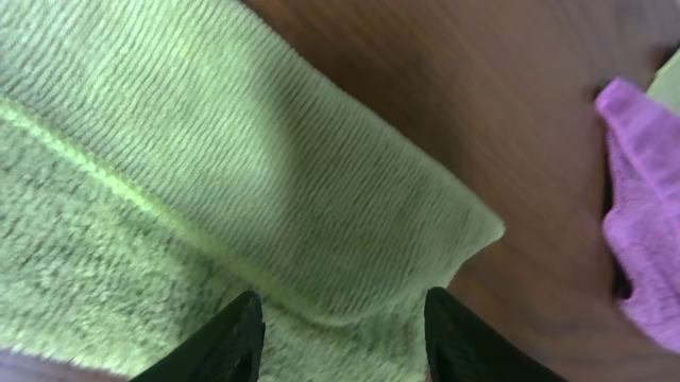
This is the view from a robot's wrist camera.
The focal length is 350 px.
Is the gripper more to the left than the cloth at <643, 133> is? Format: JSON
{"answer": true}
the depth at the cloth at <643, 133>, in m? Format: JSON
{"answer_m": 0.244}
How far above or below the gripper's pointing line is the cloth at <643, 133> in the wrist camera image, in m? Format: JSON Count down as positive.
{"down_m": -0.006}
